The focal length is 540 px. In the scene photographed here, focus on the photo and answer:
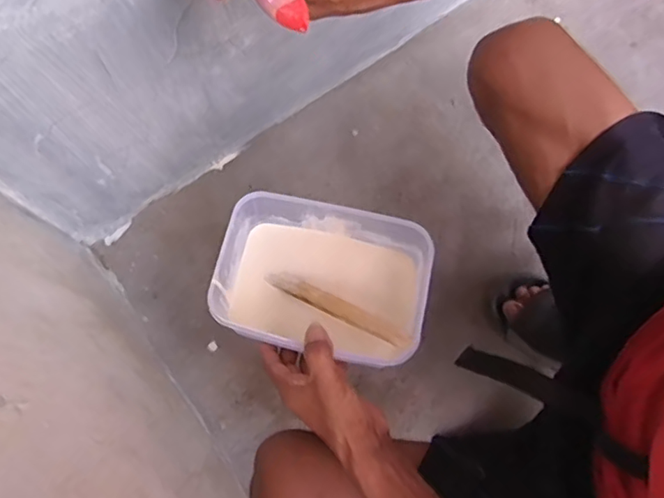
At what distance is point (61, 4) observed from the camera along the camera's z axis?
412 mm

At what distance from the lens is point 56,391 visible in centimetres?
37.0

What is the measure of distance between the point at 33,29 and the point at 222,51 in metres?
0.219

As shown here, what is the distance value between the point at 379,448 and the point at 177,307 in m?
0.413

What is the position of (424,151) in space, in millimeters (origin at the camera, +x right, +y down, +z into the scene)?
(140, -150, 840)

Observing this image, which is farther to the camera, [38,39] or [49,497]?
[38,39]

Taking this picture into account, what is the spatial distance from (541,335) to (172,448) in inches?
19.47

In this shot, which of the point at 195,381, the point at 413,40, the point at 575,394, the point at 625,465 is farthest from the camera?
the point at 413,40

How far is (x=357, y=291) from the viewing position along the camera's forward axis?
0.566 metres

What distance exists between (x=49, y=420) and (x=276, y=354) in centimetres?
23.4

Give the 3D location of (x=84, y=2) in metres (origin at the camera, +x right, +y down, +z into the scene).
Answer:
(-0.201, -0.200, 0.424)

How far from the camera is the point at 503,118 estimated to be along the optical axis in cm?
59.4

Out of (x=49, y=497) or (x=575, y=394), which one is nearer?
(x=49, y=497)

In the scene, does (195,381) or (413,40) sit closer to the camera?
(195,381)

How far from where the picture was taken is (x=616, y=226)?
1.788ft

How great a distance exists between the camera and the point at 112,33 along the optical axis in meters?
0.472

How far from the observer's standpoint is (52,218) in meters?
0.648

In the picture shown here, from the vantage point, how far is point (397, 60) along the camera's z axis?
844 millimetres

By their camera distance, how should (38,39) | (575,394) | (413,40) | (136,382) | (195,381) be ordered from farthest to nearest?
(413,40)
(195,381)
(136,382)
(575,394)
(38,39)

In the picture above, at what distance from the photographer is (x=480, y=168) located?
84.4 centimetres

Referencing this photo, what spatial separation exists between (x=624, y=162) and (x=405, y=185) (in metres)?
0.342

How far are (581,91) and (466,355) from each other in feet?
0.936

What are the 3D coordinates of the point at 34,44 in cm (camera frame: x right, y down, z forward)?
(-24.3, -16.7, 42.5)
